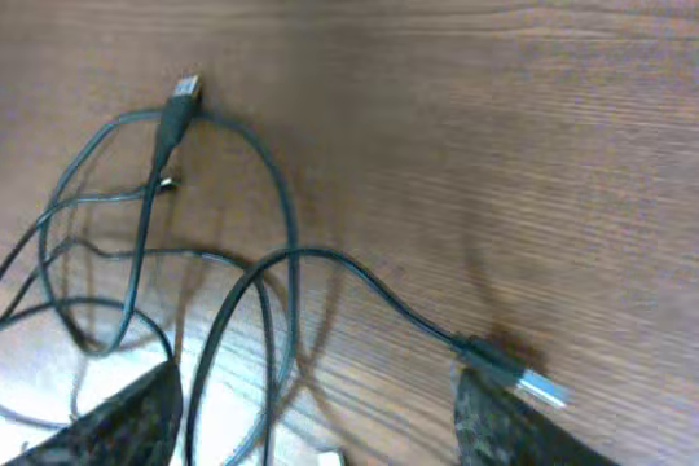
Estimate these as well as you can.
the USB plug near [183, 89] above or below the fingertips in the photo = above
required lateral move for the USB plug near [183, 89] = left
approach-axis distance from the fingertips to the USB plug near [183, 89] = 146 mm
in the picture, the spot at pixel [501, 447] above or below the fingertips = below
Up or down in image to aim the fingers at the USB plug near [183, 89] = up
